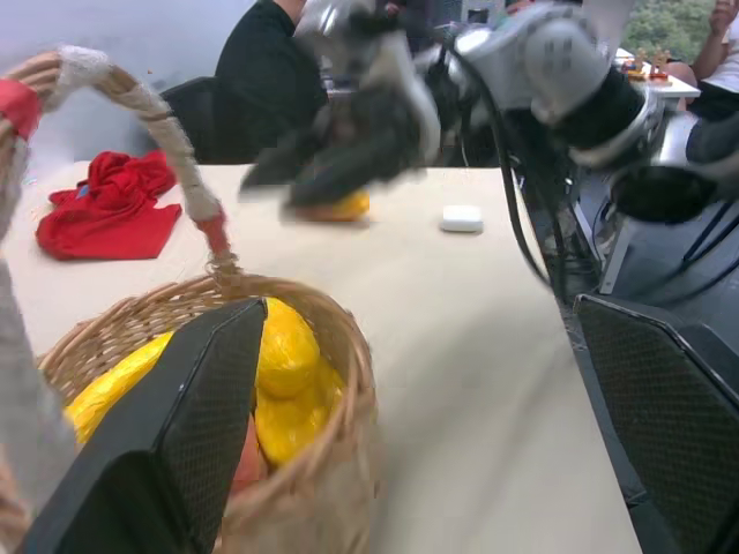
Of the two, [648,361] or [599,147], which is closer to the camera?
[648,361]

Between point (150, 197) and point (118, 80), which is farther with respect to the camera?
point (150, 197)

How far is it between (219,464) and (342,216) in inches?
21.80

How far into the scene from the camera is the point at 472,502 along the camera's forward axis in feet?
0.97

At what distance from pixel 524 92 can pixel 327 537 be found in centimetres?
29.5

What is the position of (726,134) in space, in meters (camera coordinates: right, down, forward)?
(0.244, -0.099, 0.305)

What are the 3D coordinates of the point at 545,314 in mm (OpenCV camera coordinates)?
(178, 34, 454)

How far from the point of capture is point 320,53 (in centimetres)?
25.6

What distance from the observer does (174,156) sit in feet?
0.82

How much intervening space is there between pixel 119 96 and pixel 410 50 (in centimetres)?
15.6

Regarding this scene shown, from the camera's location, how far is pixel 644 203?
339mm

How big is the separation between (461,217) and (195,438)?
56.0 centimetres

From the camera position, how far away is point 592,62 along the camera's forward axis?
0.28 metres

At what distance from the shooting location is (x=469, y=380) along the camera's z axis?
38.6cm

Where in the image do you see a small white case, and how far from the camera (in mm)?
(463, 216), 597 mm

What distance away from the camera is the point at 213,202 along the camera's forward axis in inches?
11.15

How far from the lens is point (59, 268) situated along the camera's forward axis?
55.7cm
